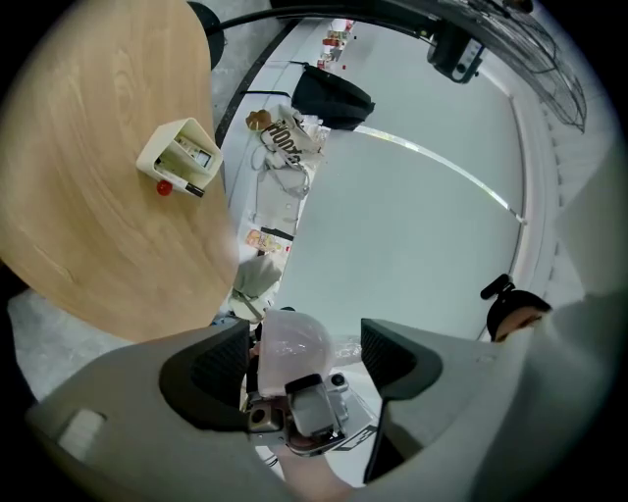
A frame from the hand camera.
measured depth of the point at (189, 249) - 37.3 centimetres.
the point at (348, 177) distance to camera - 87.4 centimetres.
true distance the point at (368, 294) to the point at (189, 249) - 96.6 centimetres.
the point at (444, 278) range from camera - 83.8 centimetres.
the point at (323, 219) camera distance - 91.5 centimetres.
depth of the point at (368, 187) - 86.3 centimetres.
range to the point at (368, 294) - 91.8 centimetres.
